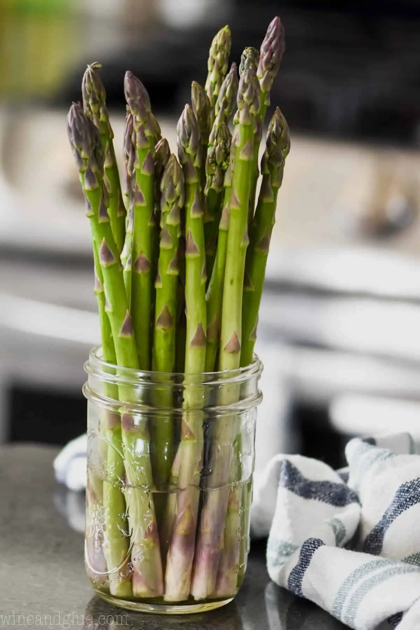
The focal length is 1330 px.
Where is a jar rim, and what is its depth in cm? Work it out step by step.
Location: (158, 377)
Edges: (85, 369), (260, 375)
Span in pixels = √((260 - 85)² + (375 - 369)²) = 175 px
Actual span ≈ 8.5 cm
Distance = focal length · actual span / span in pixels = 1330 · 8.5 / 175 = 64.6 cm
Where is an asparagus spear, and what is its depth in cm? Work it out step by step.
Location: (229, 343)
Edges: (207, 596), (252, 70)
Span in pixels = √((252 - 207)² + (596 - 70)²) = 528 px
Actual span ≈ 25.5 cm
Distance = focal length · actual span / span in pixels = 1330 · 25.5 / 528 = 64.2 cm
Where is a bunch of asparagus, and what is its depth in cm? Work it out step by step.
Location: (177, 308)
Edges: (169, 600), (226, 26)
Span in pixels = √((226 - 169)² + (600 - 26)²) = 577 px
Actual span ≈ 28.0 cm
Distance = focal length · actual span / span in pixels = 1330 · 28.0 / 577 = 64.5 cm
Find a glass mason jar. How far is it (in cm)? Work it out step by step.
Location: (169, 484)
Edges: (165, 610), (172, 374)
Span in pixels = √((172 - 165)² + (610 - 374)²) = 236 px
Actual span ≈ 11.4 cm
Distance = focal length · actual span / span in pixels = 1330 · 11.4 / 236 = 64.2 cm
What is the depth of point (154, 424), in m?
0.641
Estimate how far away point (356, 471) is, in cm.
73.2
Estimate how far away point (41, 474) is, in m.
0.836
